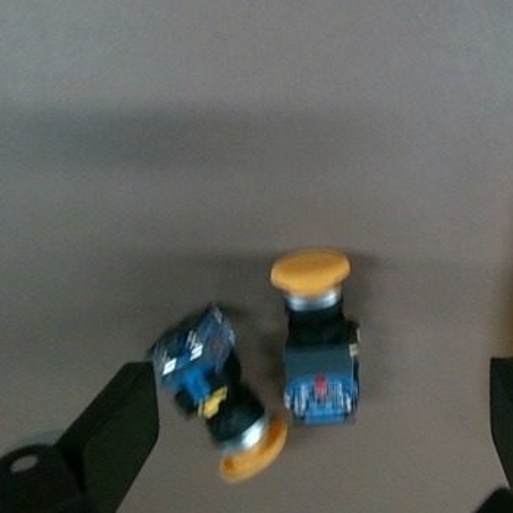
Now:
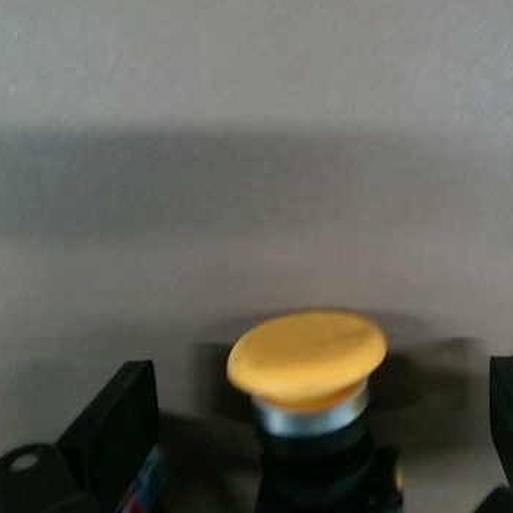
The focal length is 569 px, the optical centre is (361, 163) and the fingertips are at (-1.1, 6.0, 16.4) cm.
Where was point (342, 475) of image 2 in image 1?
[329, 329]
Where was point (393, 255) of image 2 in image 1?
[348, 203]
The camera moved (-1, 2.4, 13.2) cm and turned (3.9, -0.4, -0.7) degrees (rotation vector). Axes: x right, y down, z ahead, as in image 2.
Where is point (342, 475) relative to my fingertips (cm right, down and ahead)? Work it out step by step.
Match in image 1: (329, 329)
Lens distortion: small
With the camera's turn undone = (329, 329) rotated by (-3.9, 0.4, 0.7) degrees = (330, 371)
Parallax in y = 371 - 475 = -104 px
Pixels from centre = 371 - 163 = 208 px
Depth = (focal length × move down - pixels from centre × move ahead) / parallax = (569 × 2.4 - 208 × 13.2) / (-104) = (1365.6 - 2745.6) / (-104) = -1380 / (-104) = 13.3 cm
Right of the camera = (x - centre x) × depth / focal length = (342 - 361) × 13.3 / 569 = -0.4 cm
Down from the camera = (y - centre y) × depth / focal length = (475 - 163) × 13.3 / 569 = 7.3 cm
From the fingertips = (right, down, depth) - fingertips = (-0.4, 7.3, 13.3) - (-1.1, 6.0, 16.4) = (0.7, 1.3, -3.1) cm
Between the fingers? maybe
